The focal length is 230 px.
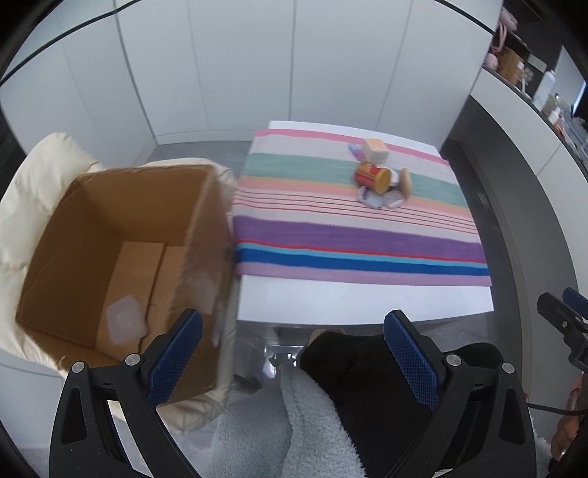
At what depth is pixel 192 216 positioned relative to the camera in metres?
0.341

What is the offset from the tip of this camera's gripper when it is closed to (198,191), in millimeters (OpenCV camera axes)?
(-129, -115, 159)

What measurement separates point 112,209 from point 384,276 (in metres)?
0.524

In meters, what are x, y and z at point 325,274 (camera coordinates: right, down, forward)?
(0.056, 0.043, 0.379)

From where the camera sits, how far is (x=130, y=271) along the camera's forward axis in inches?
15.51

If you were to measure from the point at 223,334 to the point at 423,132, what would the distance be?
1325 mm

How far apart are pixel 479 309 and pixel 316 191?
0.449 meters

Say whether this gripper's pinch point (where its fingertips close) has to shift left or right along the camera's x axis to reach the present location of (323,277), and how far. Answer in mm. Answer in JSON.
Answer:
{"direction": "right", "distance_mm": 53}

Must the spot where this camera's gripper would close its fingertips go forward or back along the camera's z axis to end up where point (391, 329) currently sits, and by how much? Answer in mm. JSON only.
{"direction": "back", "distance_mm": 30}

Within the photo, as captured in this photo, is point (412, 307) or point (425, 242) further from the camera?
point (425, 242)

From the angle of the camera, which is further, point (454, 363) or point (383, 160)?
point (383, 160)

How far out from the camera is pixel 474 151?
1268mm

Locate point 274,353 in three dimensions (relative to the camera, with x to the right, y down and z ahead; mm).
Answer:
(-61, 357, 715)

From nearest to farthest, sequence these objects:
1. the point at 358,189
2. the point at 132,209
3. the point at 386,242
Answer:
the point at 132,209, the point at 386,242, the point at 358,189

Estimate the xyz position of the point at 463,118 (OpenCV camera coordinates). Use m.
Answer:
(1.434, -1.093, 1.249)

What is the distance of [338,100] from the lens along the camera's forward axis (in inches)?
36.82

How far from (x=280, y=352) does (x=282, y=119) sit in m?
1.107

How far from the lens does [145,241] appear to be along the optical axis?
1.396 feet

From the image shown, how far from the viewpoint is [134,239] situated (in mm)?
419

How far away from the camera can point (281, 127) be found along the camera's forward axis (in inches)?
22.37

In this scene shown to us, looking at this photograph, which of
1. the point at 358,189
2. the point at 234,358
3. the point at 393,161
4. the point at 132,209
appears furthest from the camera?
the point at 393,161

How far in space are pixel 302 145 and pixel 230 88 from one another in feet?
2.452

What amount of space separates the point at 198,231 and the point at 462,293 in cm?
48.8

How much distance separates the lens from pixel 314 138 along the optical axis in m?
0.549

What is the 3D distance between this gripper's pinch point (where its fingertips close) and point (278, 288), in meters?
0.238

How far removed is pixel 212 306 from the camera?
27.5cm

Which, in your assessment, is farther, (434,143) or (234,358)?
(434,143)
